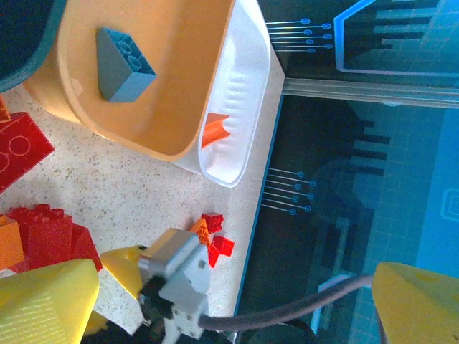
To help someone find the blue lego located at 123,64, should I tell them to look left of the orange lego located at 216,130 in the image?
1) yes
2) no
1)
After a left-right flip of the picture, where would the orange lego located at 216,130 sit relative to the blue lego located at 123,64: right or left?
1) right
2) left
2)
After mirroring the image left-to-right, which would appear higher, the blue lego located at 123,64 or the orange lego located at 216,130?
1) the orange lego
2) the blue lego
2)
